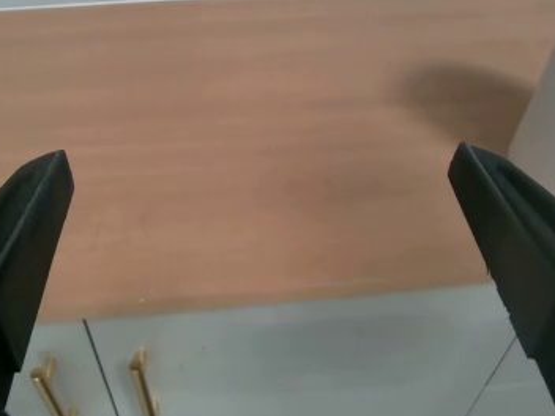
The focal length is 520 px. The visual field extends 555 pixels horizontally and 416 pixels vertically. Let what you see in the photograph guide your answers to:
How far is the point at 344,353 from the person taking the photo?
48.9 cm

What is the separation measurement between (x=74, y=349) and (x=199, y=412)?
184 mm

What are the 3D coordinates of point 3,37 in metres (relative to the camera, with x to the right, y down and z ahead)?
(-0.392, -0.246, 0.684)

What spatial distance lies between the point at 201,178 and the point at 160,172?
0.134 feet

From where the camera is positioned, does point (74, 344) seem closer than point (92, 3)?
Yes

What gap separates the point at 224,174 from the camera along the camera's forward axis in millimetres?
481

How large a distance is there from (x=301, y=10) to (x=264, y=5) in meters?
0.062

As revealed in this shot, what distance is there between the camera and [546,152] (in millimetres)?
460

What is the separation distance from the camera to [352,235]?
432 millimetres

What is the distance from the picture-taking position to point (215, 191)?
462mm

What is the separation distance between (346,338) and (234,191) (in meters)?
0.165

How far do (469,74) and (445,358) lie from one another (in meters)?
0.346

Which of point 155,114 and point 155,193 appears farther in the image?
point 155,114

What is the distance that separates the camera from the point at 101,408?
486 mm

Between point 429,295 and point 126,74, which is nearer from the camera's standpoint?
point 429,295

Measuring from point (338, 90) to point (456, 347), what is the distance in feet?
1.008

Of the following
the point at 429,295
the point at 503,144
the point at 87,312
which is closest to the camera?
the point at 87,312

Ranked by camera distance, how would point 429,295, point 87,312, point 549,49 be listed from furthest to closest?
point 549,49 → point 429,295 → point 87,312

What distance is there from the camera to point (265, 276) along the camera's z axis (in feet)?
1.290

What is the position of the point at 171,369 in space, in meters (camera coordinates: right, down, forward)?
(-0.096, 0.144, 0.454)

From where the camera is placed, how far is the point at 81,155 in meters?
0.488

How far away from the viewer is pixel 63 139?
1.661 ft

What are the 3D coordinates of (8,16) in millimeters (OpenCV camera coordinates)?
(-415, -297, 735)
